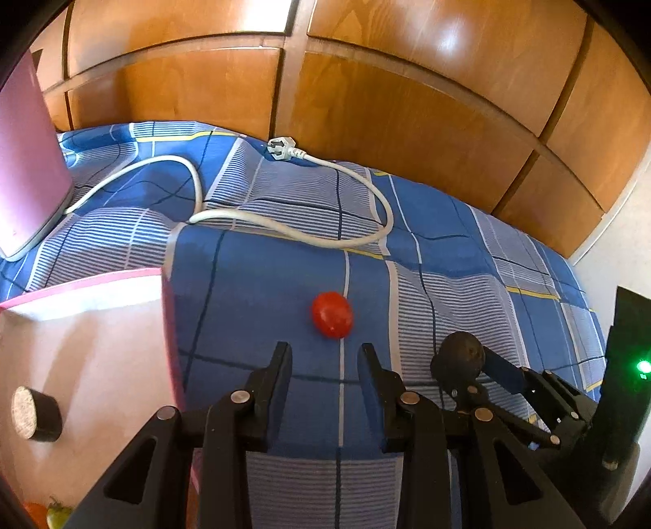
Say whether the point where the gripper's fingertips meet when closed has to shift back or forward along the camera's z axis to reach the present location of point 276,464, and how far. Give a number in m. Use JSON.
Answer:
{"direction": "back", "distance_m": 0.022}

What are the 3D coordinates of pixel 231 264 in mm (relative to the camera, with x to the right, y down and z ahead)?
(-63, -13, 164)

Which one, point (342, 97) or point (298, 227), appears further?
point (342, 97)

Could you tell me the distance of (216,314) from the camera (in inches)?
5.99

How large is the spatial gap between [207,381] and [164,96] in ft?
1.118

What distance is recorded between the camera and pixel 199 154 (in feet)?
0.792

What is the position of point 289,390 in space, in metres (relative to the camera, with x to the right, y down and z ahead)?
(-0.020, 0.063, 0.137)

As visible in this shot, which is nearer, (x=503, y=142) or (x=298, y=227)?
(x=298, y=227)

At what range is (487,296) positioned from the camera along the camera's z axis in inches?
8.17

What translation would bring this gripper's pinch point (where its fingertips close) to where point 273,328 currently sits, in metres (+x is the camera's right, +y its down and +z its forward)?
(-0.032, -0.006, 0.026)

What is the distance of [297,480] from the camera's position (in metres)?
0.105

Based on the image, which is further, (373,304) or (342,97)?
(342,97)

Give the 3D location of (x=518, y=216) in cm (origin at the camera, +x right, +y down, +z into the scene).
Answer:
(37.0, -12.6, 35.3)

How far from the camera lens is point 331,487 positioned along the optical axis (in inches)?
4.17

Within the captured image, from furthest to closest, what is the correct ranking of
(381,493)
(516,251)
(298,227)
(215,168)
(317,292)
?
(516,251), (215,168), (298,227), (317,292), (381,493)

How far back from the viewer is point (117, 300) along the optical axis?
123mm

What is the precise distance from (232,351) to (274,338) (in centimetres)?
2.7

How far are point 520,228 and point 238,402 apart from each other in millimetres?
537

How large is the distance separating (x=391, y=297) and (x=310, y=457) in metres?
0.127

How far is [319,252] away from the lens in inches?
7.36

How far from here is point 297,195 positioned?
0.739 feet

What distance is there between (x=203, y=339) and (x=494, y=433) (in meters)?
0.155

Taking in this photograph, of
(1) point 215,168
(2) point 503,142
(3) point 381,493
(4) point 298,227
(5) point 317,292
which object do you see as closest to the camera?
(3) point 381,493

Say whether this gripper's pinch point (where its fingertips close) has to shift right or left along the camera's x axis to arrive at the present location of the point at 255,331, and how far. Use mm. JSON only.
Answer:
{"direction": "left", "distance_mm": 43}

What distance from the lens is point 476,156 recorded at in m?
0.281

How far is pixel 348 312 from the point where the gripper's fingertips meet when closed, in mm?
35

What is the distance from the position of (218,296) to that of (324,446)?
11.6 centimetres
